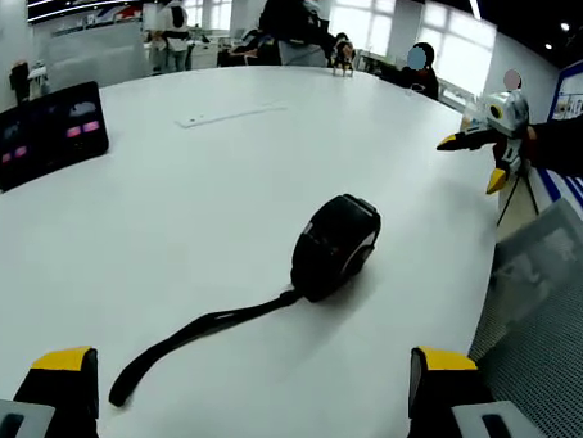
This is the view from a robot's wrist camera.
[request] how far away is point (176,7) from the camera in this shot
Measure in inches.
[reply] 83.6 inches
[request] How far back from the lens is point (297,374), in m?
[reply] 0.189 metres
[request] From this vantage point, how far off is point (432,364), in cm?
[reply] 8.9 centimetres
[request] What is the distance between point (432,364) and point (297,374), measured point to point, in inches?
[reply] 5.1 inches
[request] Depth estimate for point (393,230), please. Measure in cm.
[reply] 35.2 centimetres
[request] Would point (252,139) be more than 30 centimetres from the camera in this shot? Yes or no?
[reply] yes
